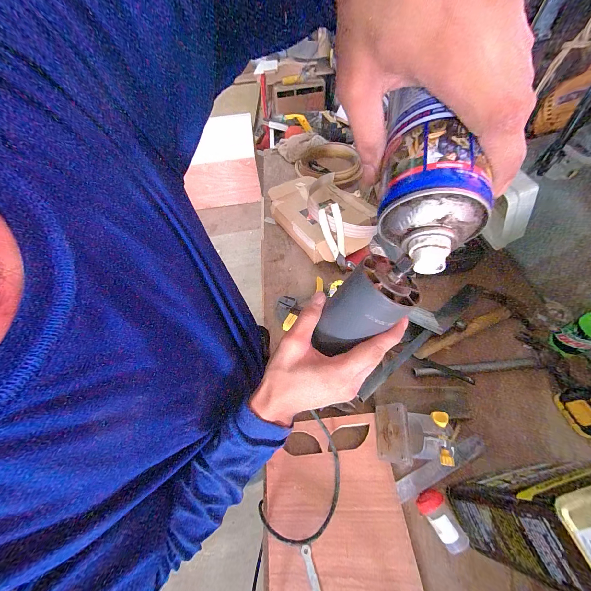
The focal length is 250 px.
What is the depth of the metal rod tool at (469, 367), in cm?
55.0
